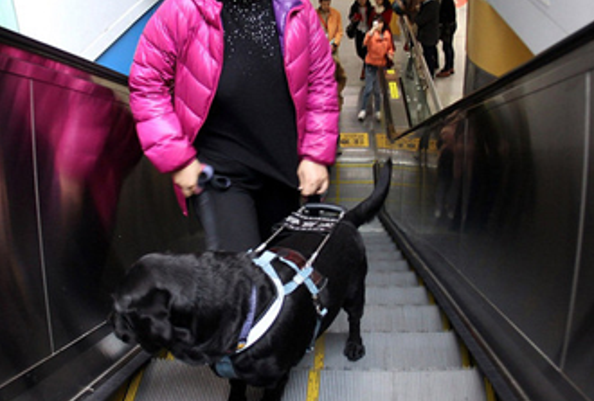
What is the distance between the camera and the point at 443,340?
2.94 m

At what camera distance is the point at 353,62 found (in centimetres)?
1644

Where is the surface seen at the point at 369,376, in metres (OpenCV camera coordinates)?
(0.27, 0.67, 2.43)

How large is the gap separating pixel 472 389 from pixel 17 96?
1.96 meters

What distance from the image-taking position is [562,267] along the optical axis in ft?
6.67

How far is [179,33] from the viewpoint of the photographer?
202cm

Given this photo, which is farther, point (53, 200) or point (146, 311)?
point (53, 200)

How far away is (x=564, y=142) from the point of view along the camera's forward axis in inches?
84.0

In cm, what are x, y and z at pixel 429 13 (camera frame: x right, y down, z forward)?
(230, -329, 1100)

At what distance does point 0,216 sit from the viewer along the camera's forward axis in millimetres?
1933

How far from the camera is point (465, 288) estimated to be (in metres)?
3.15

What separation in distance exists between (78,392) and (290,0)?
5.18 ft

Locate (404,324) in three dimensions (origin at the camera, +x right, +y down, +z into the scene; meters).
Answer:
(0.55, 0.64, 3.32)

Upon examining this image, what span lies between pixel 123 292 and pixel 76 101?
1.15 metres

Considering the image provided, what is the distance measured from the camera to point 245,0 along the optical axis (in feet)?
6.92

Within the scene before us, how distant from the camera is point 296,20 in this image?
213cm

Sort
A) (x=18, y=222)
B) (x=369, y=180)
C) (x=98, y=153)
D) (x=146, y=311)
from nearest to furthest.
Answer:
(x=146, y=311), (x=18, y=222), (x=98, y=153), (x=369, y=180)

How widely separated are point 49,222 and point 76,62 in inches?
28.2

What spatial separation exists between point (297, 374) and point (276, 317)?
66 cm

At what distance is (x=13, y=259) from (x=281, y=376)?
0.97 m

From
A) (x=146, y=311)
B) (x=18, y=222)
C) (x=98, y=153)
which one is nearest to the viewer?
(x=146, y=311)

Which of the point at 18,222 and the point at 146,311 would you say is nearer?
the point at 146,311

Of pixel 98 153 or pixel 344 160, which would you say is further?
pixel 344 160
